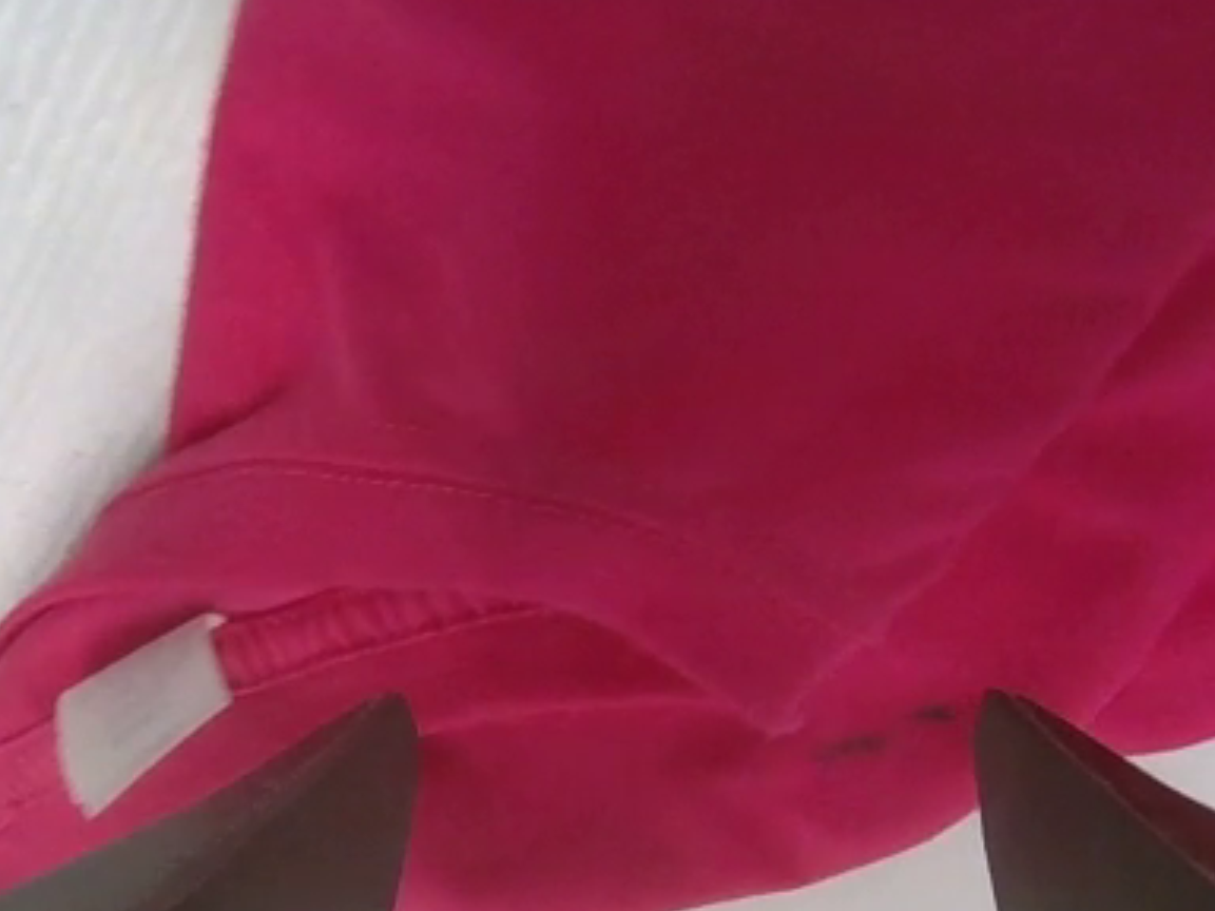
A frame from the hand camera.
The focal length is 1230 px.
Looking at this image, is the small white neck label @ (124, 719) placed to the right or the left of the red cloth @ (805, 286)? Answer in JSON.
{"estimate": "left"}

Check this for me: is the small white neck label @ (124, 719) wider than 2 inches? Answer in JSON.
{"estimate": false}

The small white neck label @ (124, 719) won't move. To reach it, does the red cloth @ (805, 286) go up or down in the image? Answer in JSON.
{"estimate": "down"}

